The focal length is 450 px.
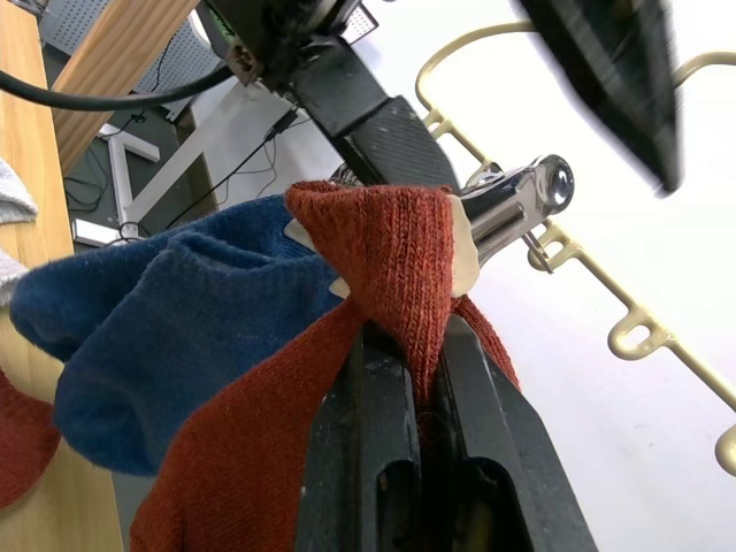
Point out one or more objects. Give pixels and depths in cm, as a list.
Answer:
- metal clip (518, 200): 11.0 cm
- rust red sock (391, 252): 7.5 cm

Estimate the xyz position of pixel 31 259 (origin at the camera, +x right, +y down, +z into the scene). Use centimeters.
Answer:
(-21.2, -0.9, 27.8)

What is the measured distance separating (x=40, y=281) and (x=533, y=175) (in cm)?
21.6

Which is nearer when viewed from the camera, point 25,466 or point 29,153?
point 25,466

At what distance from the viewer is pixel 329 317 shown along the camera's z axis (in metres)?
0.100

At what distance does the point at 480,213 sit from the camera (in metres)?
0.109

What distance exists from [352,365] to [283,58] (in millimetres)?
100

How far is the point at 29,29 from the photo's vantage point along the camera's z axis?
1.317 feet

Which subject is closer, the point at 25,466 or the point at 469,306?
the point at 469,306

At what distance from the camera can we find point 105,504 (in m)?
0.244

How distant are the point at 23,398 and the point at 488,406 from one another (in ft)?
0.861

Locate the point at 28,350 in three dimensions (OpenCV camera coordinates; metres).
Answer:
(-0.191, 0.043, 0.248)

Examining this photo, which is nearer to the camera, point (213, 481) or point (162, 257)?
point (213, 481)

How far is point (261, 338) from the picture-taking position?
155 mm

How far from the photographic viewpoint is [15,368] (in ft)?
0.784

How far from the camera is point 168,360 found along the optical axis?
181 millimetres

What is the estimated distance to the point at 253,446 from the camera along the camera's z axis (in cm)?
10.5

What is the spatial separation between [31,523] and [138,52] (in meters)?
0.345
